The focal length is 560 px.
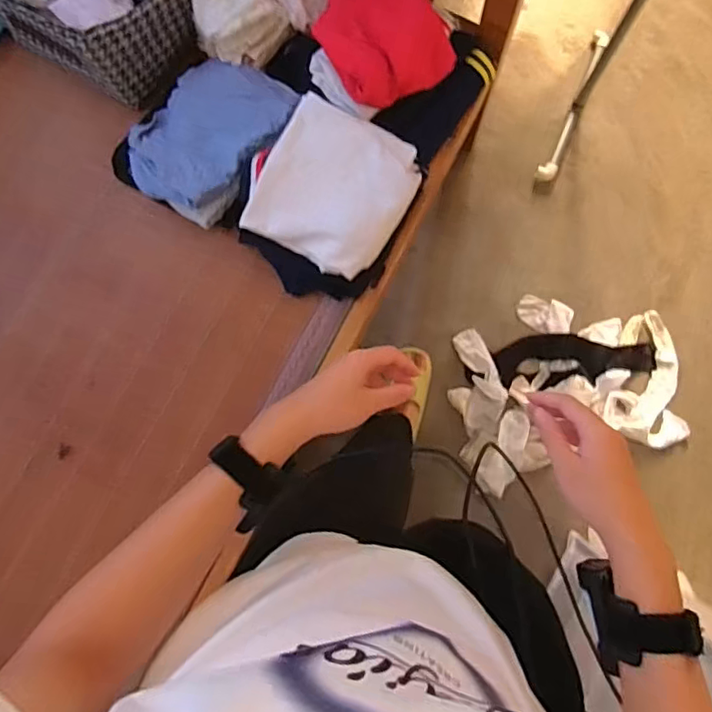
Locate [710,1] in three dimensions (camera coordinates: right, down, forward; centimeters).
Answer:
(90.9, -90.9, 124.7)

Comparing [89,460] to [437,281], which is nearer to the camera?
[89,460]

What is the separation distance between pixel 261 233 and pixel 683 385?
1003mm

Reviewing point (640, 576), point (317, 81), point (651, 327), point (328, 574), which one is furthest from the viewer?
point (651, 327)

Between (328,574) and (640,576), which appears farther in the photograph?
(328,574)

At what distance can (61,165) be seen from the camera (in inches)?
39.68

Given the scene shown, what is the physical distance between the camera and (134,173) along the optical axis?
88.6cm

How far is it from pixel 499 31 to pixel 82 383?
88.1 centimetres

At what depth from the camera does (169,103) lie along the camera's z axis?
89.8 centimetres

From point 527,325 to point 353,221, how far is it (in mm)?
623

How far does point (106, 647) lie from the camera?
383 millimetres

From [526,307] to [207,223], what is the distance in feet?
2.429

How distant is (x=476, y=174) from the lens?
1.311 m

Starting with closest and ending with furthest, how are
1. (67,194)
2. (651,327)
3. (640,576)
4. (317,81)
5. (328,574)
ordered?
(640,576), (328,574), (317,81), (67,194), (651,327)

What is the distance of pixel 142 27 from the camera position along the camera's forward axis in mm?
825

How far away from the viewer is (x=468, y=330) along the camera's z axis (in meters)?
1.275

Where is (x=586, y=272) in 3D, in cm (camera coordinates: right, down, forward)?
(53.0, -19.9, 124.1)

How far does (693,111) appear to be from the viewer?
1266 mm

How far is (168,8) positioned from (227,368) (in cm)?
57.7

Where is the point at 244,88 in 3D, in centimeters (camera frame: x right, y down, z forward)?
(-18.1, -44.3, 87.4)

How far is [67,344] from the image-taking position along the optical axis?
37.72 inches

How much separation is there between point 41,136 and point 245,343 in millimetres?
551

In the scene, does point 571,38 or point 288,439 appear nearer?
point 288,439
